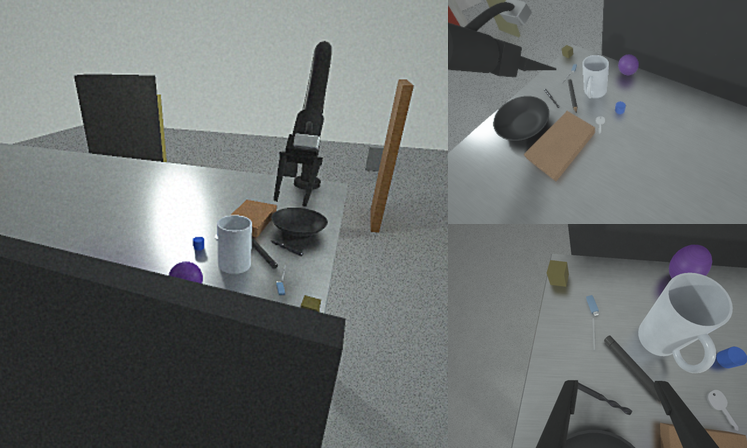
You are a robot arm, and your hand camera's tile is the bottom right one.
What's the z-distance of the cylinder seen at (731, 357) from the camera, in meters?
It's roughly 0.233 m from the lens.

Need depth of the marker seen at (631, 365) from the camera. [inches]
It's about 9.1 in away.

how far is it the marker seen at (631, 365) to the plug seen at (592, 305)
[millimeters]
It comes to 121 mm.

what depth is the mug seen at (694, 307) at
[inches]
About 8.7 in.

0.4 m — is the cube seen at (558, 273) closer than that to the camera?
Yep

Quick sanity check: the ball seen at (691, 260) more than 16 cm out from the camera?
Yep

